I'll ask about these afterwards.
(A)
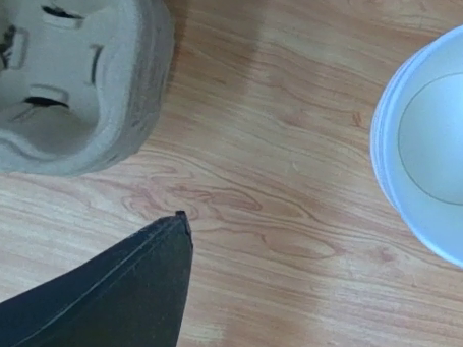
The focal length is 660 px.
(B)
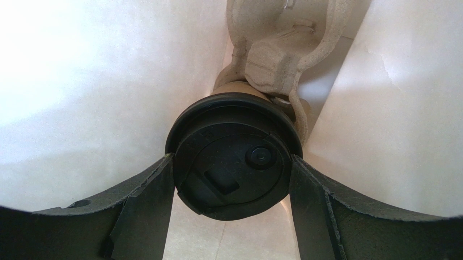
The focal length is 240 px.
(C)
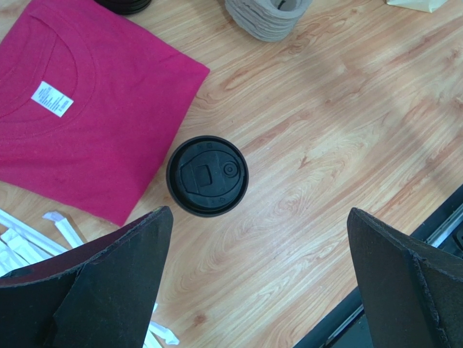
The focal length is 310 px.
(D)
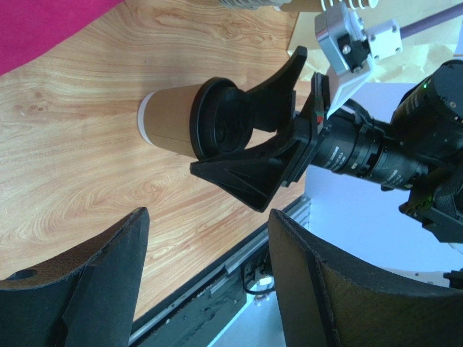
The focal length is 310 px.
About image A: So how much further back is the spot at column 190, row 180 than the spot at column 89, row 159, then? The front-to-back separation from the spot at column 89, row 159 back to the spot at column 190, row 180 is 9.8 centimetres.
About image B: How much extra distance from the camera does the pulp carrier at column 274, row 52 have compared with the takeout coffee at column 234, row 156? The range offset of the pulp carrier at column 274, row 52 beyond the takeout coffee at column 234, row 156 is 2.4 centimetres.
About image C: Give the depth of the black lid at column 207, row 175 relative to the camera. The black lid at column 207, row 175 lies at roughly 33.4 centimetres from the camera.
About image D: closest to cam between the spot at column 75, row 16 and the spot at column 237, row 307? The nearer to the camera, of the spot at column 75, row 16 and the spot at column 237, row 307, is the spot at column 75, row 16.
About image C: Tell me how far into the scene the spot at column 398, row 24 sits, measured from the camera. In camera coordinates, the spot at column 398, row 24 has a depth of 55.1 centimetres.
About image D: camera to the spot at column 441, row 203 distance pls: Looking through the camera, the spot at column 441, row 203 is about 27.3 centimetres away.
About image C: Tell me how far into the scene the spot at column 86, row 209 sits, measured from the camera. Measured from the camera, the spot at column 86, row 209 is 38.3 centimetres away.
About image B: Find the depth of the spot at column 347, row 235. Along the camera's viewing axis, the spot at column 347, row 235 is 7.2 centimetres out.
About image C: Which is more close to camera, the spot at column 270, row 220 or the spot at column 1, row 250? Weighing the spot at column 270, row 220 against the spot at column 1, row 250 for camera distance, the nearer is the spot at column 1, row 250.
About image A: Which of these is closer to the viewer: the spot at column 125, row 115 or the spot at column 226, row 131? Measured from the camera, the closer of the spot at column 125, row 115 and the spot at column 226, row 131 is the spot at column 125, row 115.
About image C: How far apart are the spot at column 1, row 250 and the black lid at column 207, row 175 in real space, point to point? Taking depth into account, the spot at column 1, row 250 and the black lid at column 207, row 175 are 24.5 centimetres apart.
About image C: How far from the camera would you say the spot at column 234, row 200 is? The spot at column 234, row 200 is at a depth of 34.3 centimetres.
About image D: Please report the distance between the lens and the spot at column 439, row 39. Relative to the camera, the spot at column 439, row 39 sits at a depth of 51.6 centimetres.
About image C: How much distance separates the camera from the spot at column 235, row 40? From where the picture was taken, the spot at column 235, row 40 is about 47.4 centimetres away.
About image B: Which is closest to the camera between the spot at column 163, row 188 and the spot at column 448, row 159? From the camera's viewpoint, the closer of the spot at column 163, row 188 and the spot at column 448, row 159 is the spot at column 163, row 188.
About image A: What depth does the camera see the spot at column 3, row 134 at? The spot at column 3, row 134 lies at roughly 31.0 centimetres from the camera.
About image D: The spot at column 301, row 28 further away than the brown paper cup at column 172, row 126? Yes
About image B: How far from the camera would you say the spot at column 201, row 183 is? By my estimate, the spot at column 201, row 183 is 14.0 centimetres from the camera.
